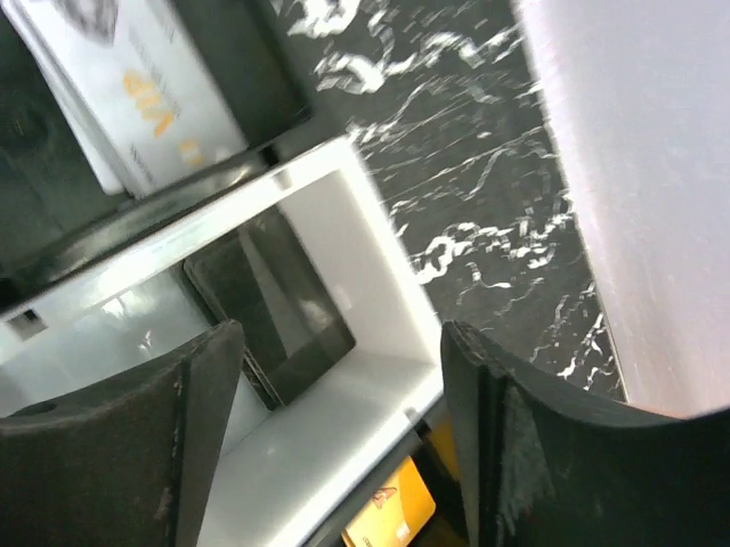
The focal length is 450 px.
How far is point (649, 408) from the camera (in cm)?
48.4
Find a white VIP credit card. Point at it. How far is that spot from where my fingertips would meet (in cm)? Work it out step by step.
Where the fingertips would meet: at (341, 328), depth ~ 14.9 cm
White VIP credit card: at (130, 82), depth ~ 18.7 cm
Forward = object depth - fingertip depth = 18.7 - 14.9 = 3.8 cm
Right of the fingertips ~ -9.1 cm
Down from the fingertips ~ -9.9 cm
Distance = sqrt(forward**2 + right**2 + down**2) = sqrt(3.8**2 + (-9.1)**2 + (-9.9)**2) = 14.0 cm
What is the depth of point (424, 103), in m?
0.31
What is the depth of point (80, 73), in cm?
17.8
